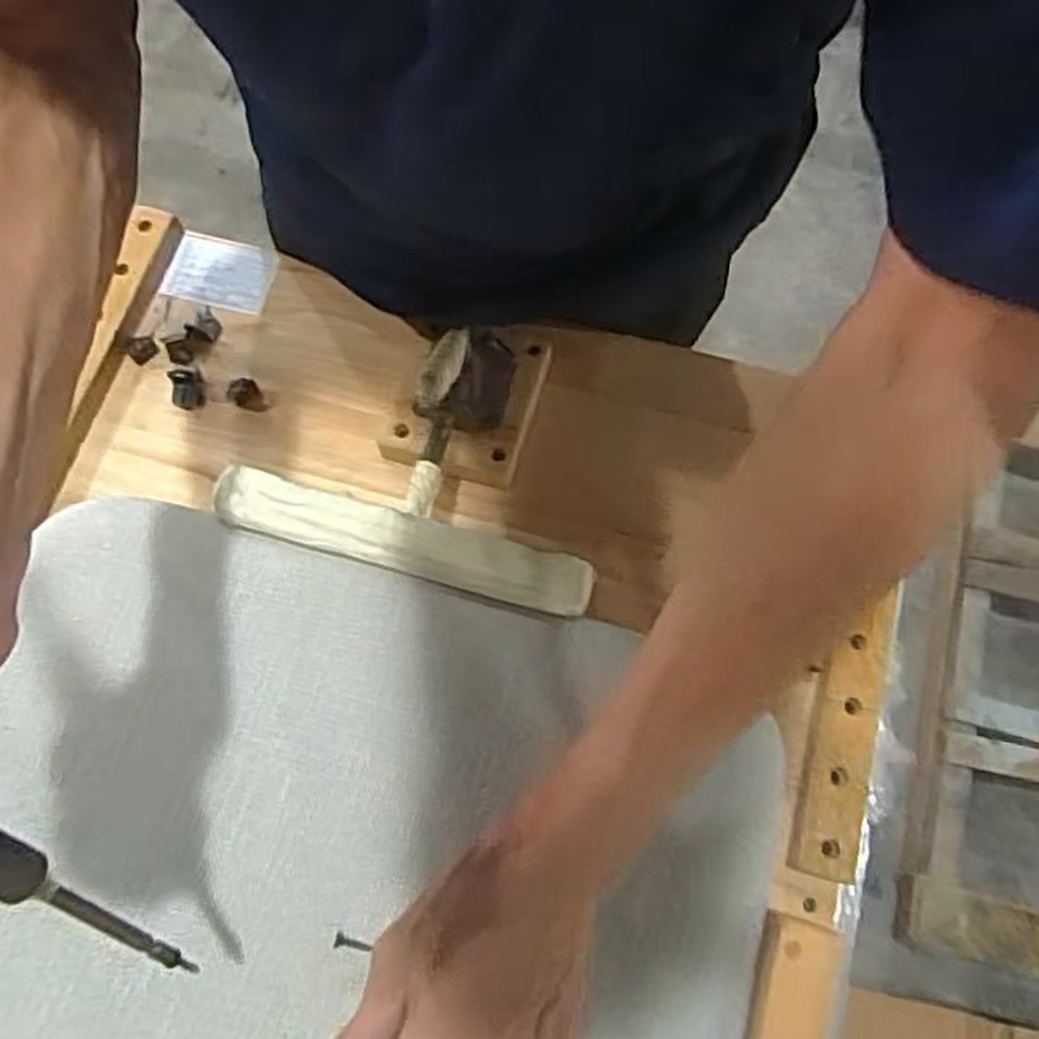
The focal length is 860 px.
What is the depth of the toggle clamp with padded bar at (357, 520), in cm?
50.6
